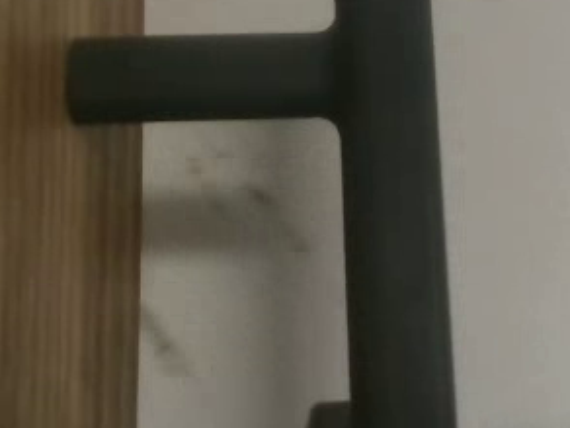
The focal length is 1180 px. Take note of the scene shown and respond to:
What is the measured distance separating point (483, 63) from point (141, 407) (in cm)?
10.1

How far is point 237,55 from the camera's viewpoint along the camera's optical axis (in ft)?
0.551

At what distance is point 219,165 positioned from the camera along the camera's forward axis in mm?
250

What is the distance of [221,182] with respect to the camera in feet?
0.817

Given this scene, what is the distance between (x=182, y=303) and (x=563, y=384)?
0.078 meters

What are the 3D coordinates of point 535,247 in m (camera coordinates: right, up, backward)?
(0.052, -0.007, -0.241)

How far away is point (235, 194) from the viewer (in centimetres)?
24.8

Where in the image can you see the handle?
(395, 241)

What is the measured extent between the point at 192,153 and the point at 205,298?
0.103 feet

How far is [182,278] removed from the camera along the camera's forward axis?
0.800 ft

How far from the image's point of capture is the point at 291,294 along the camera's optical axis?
24.1 centimetres

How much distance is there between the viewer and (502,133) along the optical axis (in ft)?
0.813

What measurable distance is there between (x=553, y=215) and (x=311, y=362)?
0.193ft

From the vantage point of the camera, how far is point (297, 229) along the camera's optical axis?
0.245 metres

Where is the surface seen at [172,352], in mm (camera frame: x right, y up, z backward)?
(-22, -28, -240)
